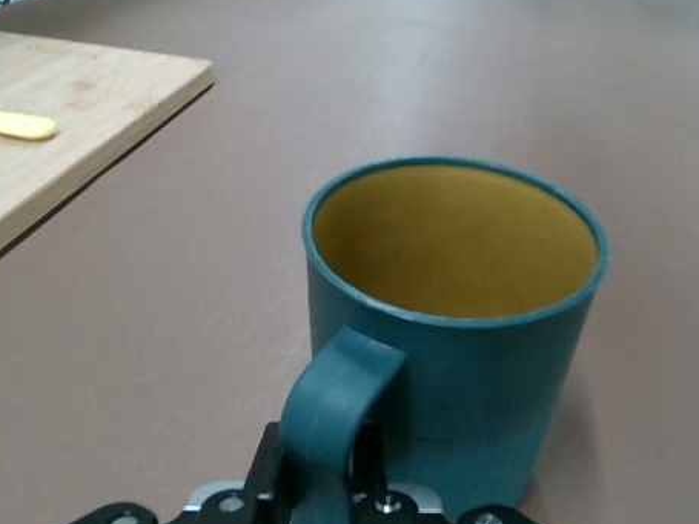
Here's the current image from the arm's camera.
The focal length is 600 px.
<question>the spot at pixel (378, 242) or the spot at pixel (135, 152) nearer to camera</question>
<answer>the spot at pixel (378, 242)</answer>
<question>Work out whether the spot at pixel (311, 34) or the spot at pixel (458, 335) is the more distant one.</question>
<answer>the spot at pixel (311, 34)</answer>
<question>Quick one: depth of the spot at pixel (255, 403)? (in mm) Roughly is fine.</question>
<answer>228 millimetres</answer>
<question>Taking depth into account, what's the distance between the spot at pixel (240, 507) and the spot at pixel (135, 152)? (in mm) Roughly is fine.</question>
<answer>306 millimetres</answer>
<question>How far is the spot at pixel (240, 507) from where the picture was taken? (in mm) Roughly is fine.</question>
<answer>120 millimetres</answer>
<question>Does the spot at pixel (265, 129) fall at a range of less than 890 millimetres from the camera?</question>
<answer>yep</answer>
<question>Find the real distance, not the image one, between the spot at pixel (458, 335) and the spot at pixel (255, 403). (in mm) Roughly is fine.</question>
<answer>117 millimetres</answer>
